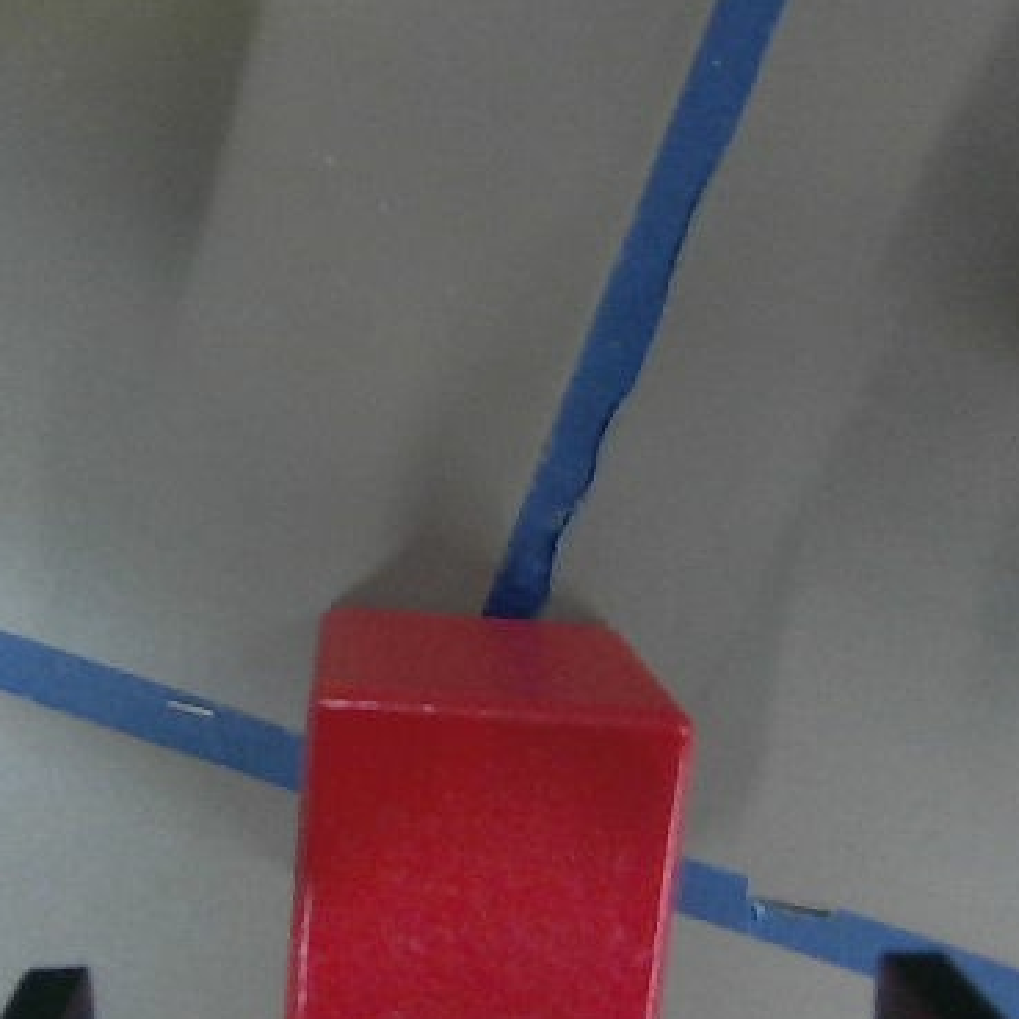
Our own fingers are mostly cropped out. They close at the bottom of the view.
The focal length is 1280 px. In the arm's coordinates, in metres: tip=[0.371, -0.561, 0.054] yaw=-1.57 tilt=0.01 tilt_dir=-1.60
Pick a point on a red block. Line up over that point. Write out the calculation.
Red block: at (495, 774)
Where the gripper would land: (472, 966)
Error right in the picture: about 0.004 m
Error up in the picture: about 0.026 m
Picture right, in the arm's axes = (cos(yaw), sin(yaw)) = (cos(-1.57), sin(-1.57)) = (0.001, -1.000)
Picture up, in the arm's axes = (-sin(yaw), cos(yaw)) = (1.000, 0.001)
Move = error right * picture right + error up * picture up = 0.004 * (0.001, -1.000) + 0.026 * (1.000, 0.001) = (0.026, -0.004) m
Goal = tip + move = (0.371, -0.561) + (0.026, -0.004) = (0.397, -0.565) m
Length of the move = sqrt(0.026^2 + (-0.004)^2) = 0.026 m
Lined up to begin with (within 0.02 m)? 0.026 >= 0.02, so no
